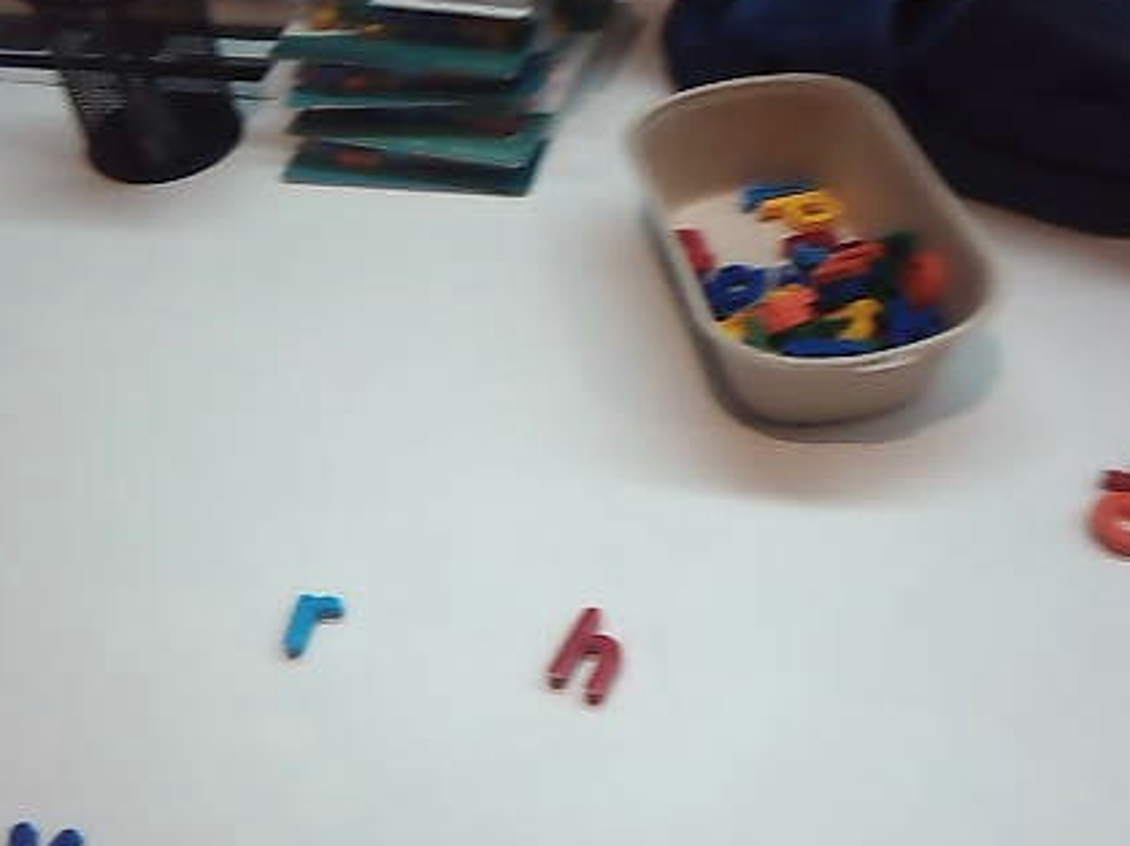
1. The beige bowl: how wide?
11.2 cm
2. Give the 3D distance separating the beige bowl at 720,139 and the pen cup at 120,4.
28.3 cm
